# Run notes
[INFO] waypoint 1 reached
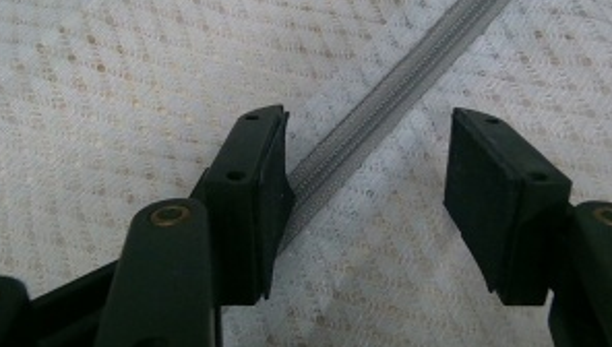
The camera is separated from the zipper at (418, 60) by 12.9 cm.
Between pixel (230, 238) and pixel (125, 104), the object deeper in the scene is pixel (125, 104).
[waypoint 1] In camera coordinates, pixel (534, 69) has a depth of 13.0 cm.
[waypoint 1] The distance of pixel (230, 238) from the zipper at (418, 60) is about 8.1 cm.
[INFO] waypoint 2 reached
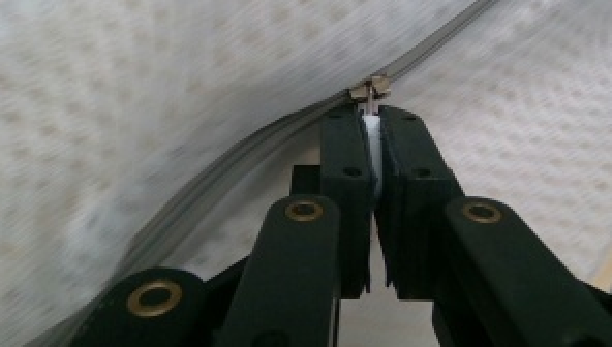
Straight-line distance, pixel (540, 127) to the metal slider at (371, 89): 6.6 cm.
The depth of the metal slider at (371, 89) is 11.0 cm.
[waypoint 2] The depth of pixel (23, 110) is 12.2 cm.
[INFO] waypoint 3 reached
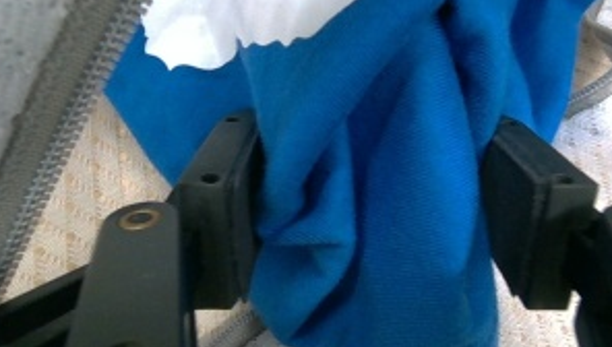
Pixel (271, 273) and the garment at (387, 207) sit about 2.7 cm from each other.
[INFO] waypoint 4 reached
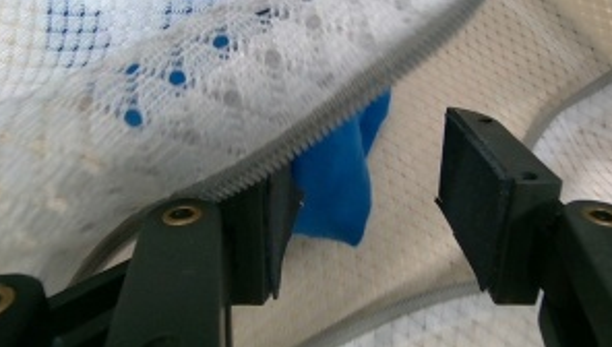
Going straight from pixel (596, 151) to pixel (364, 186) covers 13.7 cm.
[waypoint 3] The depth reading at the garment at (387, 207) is 6.8 cm.
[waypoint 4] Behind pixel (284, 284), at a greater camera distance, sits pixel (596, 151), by 4.7 cm.
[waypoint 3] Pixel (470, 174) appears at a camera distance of 6.5 cm.
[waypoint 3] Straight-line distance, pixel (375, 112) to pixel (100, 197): 8.2 cm.
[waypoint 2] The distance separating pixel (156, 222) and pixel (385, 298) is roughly 5.7 cm.
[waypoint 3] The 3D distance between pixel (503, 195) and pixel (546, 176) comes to 1.0 cm.
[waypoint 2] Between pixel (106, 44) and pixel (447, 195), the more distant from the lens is pixel (106, 44).
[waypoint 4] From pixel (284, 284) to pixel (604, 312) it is 11.7 cm.
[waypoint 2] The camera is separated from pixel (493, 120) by 13.7 cm.
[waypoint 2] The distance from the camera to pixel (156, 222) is 10.6 cm.
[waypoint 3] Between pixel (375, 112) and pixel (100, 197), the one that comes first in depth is pixel (375, 112).
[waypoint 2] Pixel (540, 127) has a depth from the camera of 13.9 cm.
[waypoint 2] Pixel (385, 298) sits 11.0 cm from the camera.
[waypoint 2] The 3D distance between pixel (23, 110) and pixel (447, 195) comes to 11.0 cm.
